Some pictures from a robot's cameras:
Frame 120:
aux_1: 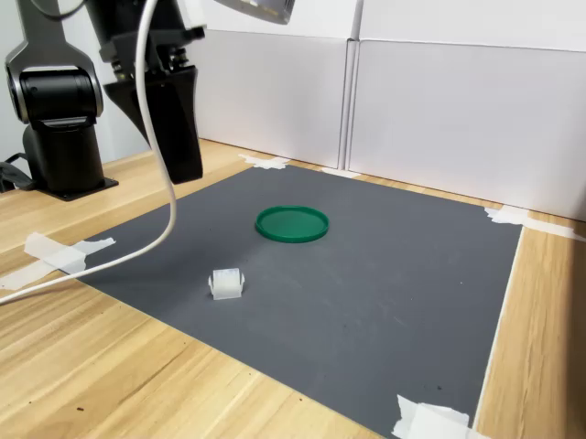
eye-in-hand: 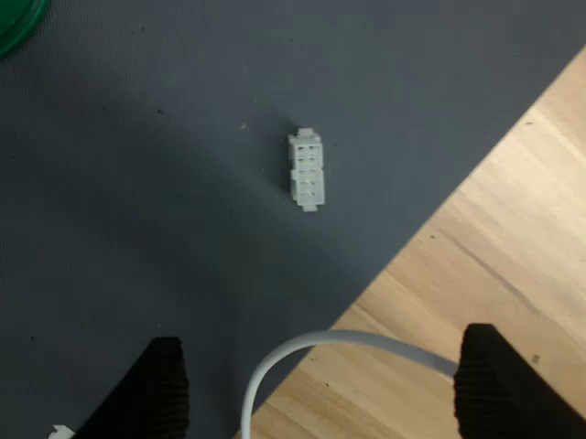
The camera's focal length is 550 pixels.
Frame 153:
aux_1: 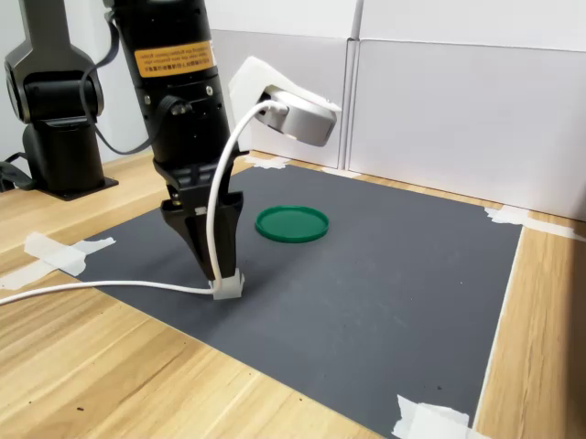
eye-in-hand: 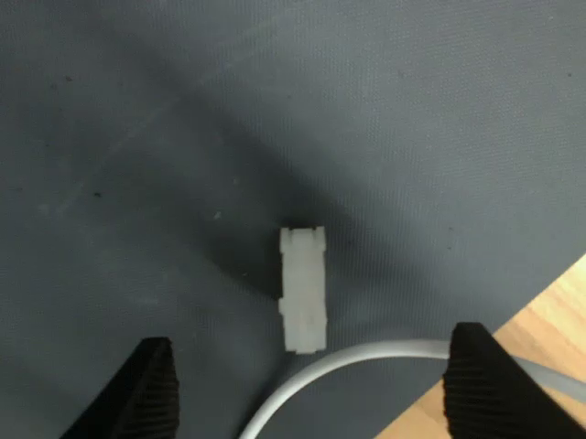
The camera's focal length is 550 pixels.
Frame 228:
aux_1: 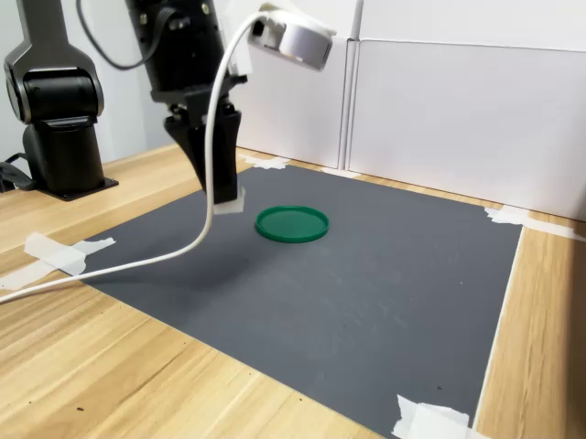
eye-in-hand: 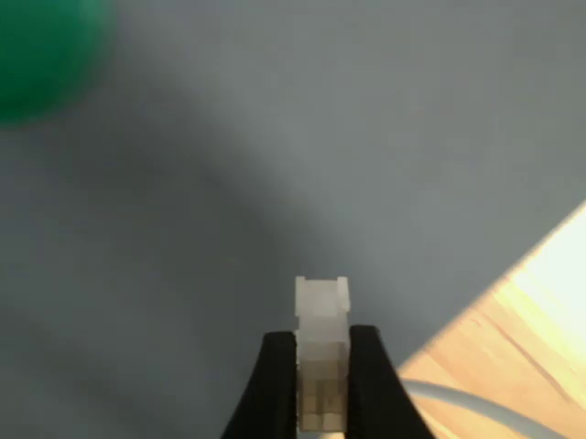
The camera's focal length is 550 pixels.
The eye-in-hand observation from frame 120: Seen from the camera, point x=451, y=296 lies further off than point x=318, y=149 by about 4.1 centimeters.
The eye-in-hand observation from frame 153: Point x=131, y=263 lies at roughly 15.9 centimeters from the camera.
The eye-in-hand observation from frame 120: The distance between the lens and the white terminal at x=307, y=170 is 20.4 centimeters.
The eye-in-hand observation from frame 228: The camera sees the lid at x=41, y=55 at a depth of 18.5 centimeters.
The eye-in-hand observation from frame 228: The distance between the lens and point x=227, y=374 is 23.0 centimeters.
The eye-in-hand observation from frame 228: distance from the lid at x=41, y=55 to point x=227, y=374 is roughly 13.8 centimeters
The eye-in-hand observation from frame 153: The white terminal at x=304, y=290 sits 13.9 centimeters from the camera.
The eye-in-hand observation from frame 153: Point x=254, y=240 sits 15.6 centimeters from the camera.
